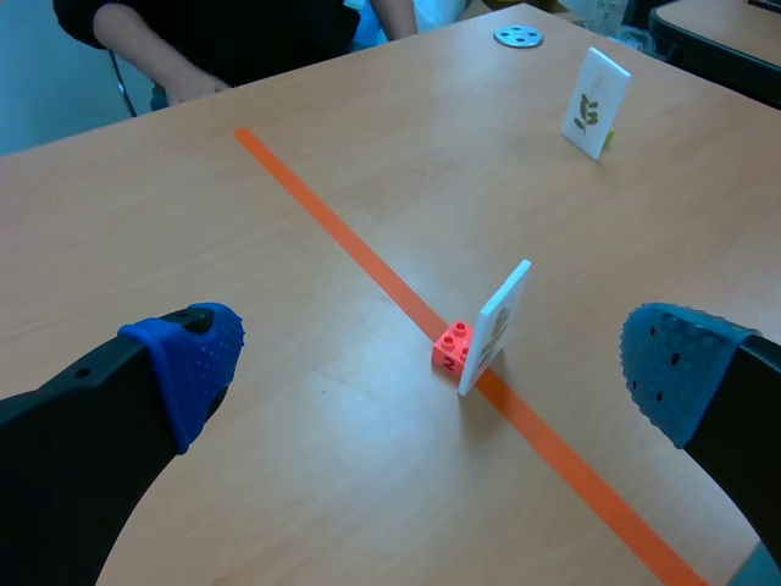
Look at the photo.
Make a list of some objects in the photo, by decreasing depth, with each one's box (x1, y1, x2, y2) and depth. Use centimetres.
1. blue disc with holes: [493, 24, 544, 48]; 72.7 cm
2. white tile: [561, 48, 631, 160]; 49.7 cm
3. red toy block: [432, 321, 473, 377]; 35.4 cm
4. white tile: [458, 260, 532, 396]; 30.9 cm
5. orange tape strip: [236, 128, 707, 585]; 28.4 cm

